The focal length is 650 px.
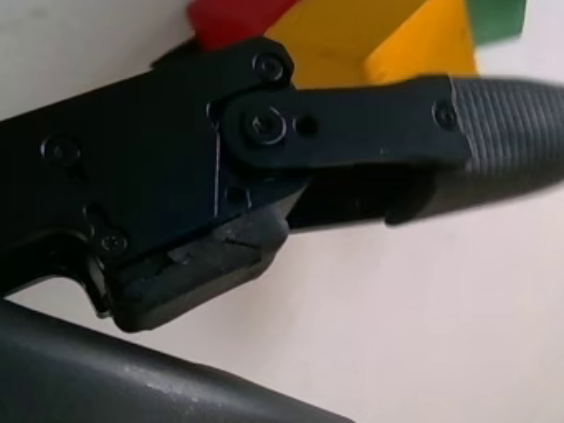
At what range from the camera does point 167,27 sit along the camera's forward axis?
9.38 inches

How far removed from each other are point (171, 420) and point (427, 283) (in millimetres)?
352

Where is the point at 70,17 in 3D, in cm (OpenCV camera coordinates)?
(-6.7, -6.2, 21.6)

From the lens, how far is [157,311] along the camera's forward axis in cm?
8.4

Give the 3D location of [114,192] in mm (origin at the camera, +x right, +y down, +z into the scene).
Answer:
(-20, -2, 81)

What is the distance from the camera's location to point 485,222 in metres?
0.423

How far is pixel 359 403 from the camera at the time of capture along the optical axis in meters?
0.407

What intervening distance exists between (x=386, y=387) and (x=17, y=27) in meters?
0.311

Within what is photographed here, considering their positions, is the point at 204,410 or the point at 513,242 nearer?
the point at 204,410

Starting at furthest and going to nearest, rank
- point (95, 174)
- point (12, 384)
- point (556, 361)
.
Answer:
point (556, 361) → point (95, 174) → point (12, 384)

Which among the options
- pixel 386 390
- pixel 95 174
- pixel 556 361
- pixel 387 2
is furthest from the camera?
pixel 556 361

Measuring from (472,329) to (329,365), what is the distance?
0.455ft

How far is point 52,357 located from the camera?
0.198ft

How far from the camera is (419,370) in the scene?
436 millimetres

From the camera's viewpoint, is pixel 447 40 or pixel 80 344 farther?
pixel 447 40

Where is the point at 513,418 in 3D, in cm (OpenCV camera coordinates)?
(20.7, 18.5, 55.7)

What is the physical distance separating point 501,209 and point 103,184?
1.272ft

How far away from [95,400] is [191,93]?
0.043 meters

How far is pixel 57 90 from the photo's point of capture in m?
0.224

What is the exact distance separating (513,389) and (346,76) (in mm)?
436

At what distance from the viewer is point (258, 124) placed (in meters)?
0.087

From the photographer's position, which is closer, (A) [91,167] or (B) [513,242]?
(A) [91,167]

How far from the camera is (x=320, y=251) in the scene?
334 mm
